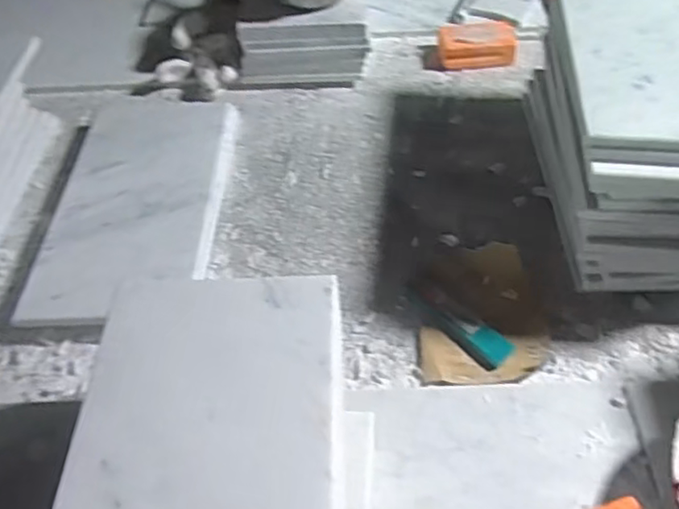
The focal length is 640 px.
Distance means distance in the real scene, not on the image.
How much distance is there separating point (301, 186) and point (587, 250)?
12.22 inches

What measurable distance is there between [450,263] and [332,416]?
0.914ft

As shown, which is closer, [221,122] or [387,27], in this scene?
[221,122]

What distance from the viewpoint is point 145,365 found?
414 millimetres

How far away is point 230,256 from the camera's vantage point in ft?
2.109

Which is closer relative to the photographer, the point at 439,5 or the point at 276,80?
the point at 276,80

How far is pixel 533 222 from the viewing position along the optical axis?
25.37 inches

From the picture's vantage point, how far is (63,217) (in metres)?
0.651

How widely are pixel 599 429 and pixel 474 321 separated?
0.441 ft

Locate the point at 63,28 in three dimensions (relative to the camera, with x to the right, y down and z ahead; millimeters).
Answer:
(-403, -331, 965)

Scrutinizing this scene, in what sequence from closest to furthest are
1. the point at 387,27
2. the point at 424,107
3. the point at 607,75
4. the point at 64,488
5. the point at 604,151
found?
1. the point at 64,488
2. the point at 604,151
3. the point at 607,75
4. the point at 424,107
5. the point at 387,27

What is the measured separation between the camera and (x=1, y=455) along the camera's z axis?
499mm

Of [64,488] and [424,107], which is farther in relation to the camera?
[424,107]

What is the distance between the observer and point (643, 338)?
1.804 feet

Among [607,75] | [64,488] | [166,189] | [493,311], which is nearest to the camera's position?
[64,488]

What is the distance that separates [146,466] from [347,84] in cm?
57.9

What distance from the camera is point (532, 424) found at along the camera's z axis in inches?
19.42

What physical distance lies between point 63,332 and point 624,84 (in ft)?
1.728

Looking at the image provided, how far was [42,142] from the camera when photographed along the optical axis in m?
0.774

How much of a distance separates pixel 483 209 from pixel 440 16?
385 millimetres

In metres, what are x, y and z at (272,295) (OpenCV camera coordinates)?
(-0.046, 0.028, 0.444)

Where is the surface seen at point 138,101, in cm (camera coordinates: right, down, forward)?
(-24.9, -19.1, 81.7)

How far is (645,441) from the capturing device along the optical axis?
0.478 m
